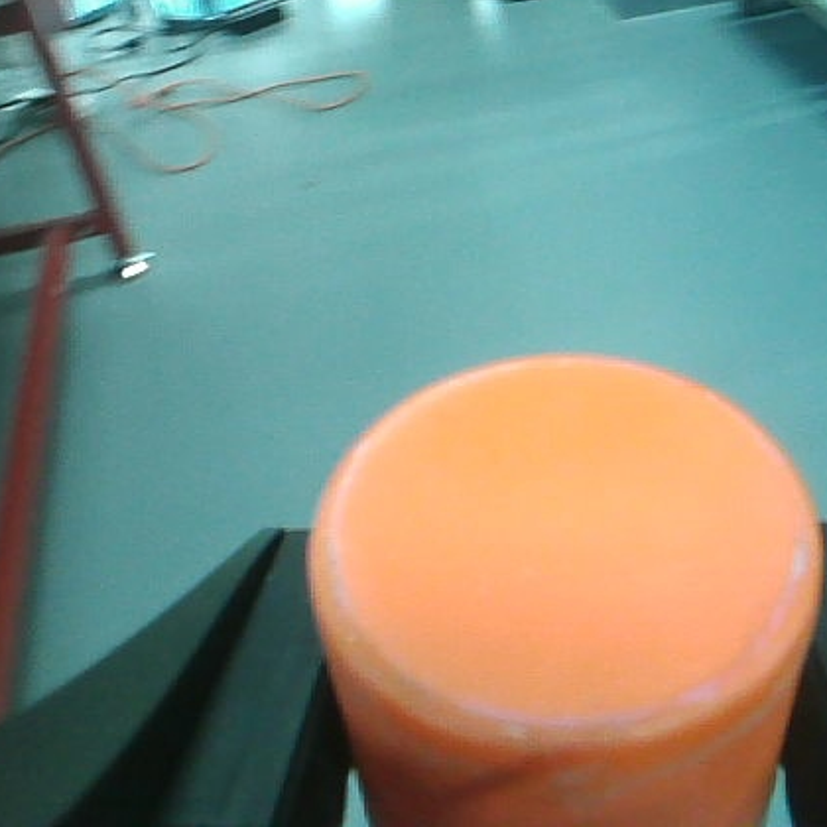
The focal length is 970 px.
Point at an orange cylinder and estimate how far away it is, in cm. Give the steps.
Position in the image: (562, 530)
Edge pixels: (312, 590), (822, 590)
Span in the image = 822 - 312 = 510 px
Actual span ≈ 4.9 cm
Depth = focal length · actual span / span in the image = 970 · 4.9 / 510 = 9.3 cm
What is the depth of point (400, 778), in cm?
9.3
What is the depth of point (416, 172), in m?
2.112
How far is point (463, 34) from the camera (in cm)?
260.2
